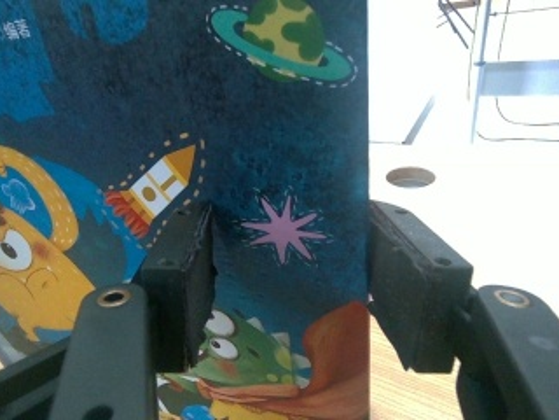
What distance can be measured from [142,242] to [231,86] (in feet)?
0.216

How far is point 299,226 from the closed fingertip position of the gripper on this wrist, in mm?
17

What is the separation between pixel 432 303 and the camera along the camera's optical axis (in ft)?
0.239

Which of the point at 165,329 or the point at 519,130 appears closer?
the point at 165,329

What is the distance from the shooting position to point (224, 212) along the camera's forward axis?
4.02 inches

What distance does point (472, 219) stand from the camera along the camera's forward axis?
1.101ft

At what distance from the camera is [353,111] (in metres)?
0.082

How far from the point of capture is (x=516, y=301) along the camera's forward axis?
6.8 centimetres

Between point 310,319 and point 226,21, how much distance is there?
8.2 cm

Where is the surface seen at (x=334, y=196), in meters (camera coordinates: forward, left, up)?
(0.091, -0.013, 0.003)

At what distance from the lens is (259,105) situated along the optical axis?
0.086 metres

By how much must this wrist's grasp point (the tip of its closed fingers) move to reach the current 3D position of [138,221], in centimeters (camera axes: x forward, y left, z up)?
(0.8, 4.7, 0.3)

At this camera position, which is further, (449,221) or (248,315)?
(449,221)

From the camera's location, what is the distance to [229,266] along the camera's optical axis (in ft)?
0.373

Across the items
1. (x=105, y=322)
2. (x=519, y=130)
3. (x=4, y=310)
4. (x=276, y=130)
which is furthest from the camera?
(x=519, y=130)

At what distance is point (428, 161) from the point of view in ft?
1.441

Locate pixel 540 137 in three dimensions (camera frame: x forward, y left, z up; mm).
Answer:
(1834, -1212, 338)

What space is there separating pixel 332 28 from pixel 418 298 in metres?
0.055

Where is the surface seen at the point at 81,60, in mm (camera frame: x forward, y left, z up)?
(94, 51, 39)

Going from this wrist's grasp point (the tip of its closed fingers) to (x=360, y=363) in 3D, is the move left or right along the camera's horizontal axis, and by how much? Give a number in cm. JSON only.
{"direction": "right", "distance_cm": 2.3}

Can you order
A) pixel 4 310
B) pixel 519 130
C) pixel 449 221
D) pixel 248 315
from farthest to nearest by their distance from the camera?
1. pixel 519 130
2. pixel 449 221
3. pixel 4 310
4. pixel 248 315

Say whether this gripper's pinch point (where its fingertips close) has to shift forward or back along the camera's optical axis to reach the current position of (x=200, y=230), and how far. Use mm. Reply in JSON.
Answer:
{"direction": "back", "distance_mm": 26}

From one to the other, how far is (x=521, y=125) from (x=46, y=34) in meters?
2.295

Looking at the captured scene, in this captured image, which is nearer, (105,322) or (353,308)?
(105,322)

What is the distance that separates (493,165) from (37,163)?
1.389ft

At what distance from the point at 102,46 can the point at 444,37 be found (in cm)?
225.4

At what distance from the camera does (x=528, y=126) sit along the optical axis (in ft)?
6.382
